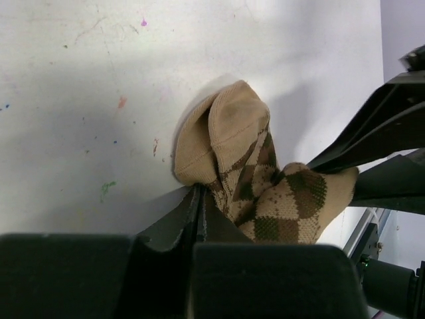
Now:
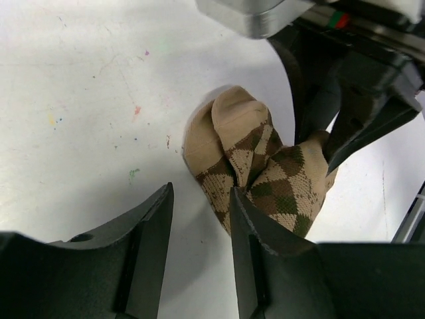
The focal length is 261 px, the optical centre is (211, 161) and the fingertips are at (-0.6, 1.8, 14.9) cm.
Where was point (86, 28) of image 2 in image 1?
out of view
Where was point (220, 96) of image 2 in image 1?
[221, 96]
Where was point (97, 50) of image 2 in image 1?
[75, 6]
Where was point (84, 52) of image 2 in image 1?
[54, 5]
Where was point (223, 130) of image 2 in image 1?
[222, 149]
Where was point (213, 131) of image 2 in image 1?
[208, 143]
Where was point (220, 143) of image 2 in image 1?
[214, 159]
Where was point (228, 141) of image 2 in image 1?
[226, 162]
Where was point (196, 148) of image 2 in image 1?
[190, 163]
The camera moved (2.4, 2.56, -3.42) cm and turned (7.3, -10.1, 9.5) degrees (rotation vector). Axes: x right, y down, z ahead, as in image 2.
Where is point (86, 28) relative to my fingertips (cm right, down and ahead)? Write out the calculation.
Same point in image 1: out of view, so can't triangulate
Estimated depth ≈ 15.2 cm
Right of the camera = (x − centre x) × depth ÷ focal length = (86 − 211) × 15.2 ÷ 261 = -7.3 cm
Down from the camera = (y − centre y) × depth ÷ focal length = (28 − 161) × 15.2 ÷ 261 = -7.7 cm
Offset = (right, down, depth) − fingertips = (-7.3, -7.7, 15.2) − (-0.6, 1.8, 14.9) = (-6.7, -9.5, 0.3) cm
If I closed now, would that point be between the fingertips? no
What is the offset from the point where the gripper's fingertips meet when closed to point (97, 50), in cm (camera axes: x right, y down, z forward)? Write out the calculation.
Same point in image 1: (75, 6)
Lens distortion: small
Corrected for the turn = (75, 6) rotated by (-7.3, 10.1, -9.5) degrees = (117, 75)
Parallax in y = 75 − 50 = 25 px
Pixels from centre = 75 − 161 = -86 px
Depth = (focal length × move down − pixels from centre × move ahead) ÷ parallax = (261 × 2.56 − (-86) × (-3.42)) ÷ 25 = (668.16 − 294.12) ÷ 25 = 374.04 ÷ 25 = 15.0 cm
Right of the camera = (x − centre x) × depth ÷ focal length = (97 − 211) × 15.0 ÷ 261 = -6.6 cm
Down from the camera = (y − centre y) × depth ÷ focal length = (50 − 161) × 15.0 ÷ 261 = -6.4 cm
Offset = (right, down, depth) − fingertips = (-6.6, -6.4, 15.0) − (-0.6, 1.8, 14.9) = (-6.0, -8.2, 0.1) cm
If I closed now, would that point be between the fingertips? no
